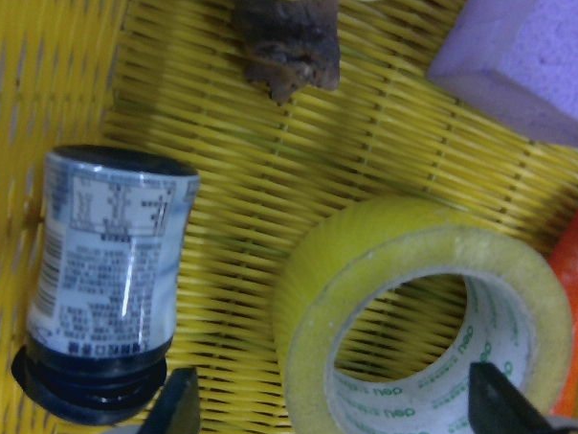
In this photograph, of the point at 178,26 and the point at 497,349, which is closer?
the point at 178,26

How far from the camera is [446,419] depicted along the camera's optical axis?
7.45 inches

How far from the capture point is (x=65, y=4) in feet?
0.449

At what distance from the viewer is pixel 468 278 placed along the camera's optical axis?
20.4 centimetres

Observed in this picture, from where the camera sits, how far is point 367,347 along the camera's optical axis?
0.217m

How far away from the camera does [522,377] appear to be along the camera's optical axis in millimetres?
172

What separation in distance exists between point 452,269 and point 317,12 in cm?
9.6

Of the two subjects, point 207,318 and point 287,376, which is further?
point 207,318

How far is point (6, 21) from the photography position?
0.391 feet

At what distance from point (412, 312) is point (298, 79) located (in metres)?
0.124

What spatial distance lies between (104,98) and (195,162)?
40mm

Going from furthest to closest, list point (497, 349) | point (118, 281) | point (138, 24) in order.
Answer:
point (497, 349) → point (138, 24) → point (118, 281)

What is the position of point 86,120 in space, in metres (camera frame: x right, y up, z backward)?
(-0.072, 0.035, -0.160)

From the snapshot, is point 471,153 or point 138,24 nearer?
point 138,24

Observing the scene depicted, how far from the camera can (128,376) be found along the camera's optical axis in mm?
148

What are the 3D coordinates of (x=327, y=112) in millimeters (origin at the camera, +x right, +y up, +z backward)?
(16, 43, -184)

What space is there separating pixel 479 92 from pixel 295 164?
76 mm

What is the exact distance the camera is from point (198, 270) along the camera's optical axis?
19.5 centimetres

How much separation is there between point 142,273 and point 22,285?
0.044m

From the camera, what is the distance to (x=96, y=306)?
13.9cm

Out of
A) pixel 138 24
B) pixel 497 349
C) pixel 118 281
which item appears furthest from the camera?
pixel 497 349

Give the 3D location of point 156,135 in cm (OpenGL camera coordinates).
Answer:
(-5.2, 3.2, -17.7)

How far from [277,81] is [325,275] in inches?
2.82
